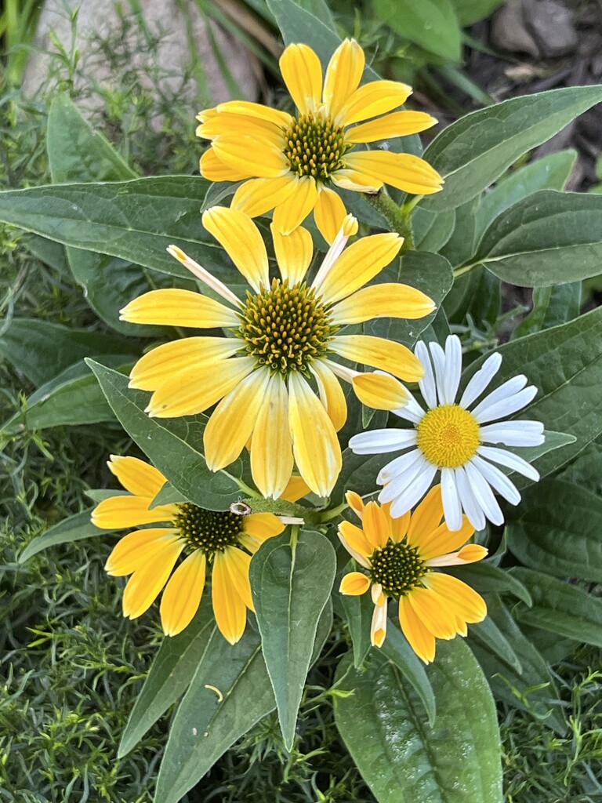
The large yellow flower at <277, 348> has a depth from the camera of 12.6 inches.
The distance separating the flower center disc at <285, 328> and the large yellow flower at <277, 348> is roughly 0.3 inches.
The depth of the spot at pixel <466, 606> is 13.1 inches.
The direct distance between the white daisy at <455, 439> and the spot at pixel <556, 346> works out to 2.1 inches.
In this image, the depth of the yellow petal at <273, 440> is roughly 12.3 inches.
